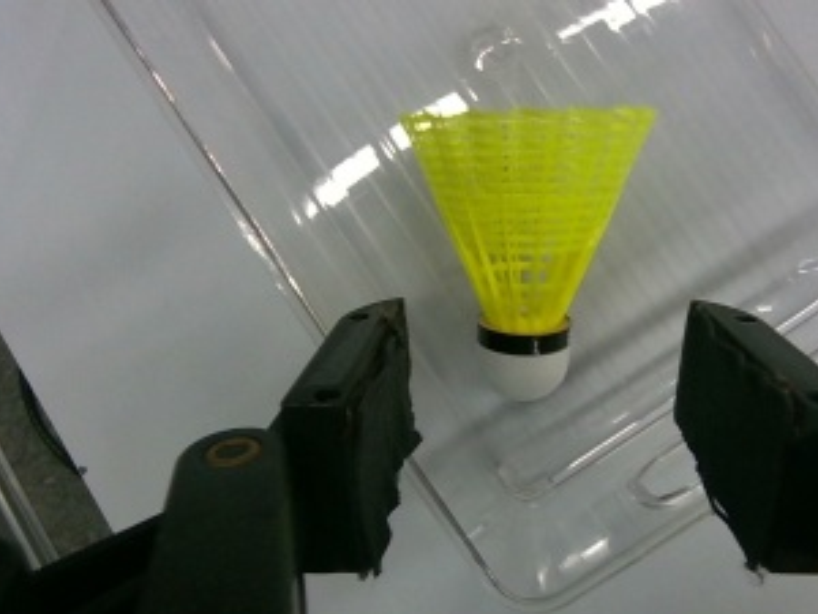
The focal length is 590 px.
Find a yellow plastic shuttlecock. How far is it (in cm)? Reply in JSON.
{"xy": [533, 233], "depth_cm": 15.7}
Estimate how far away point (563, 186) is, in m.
0.15
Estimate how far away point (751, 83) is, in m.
0.19
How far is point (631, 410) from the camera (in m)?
0.19
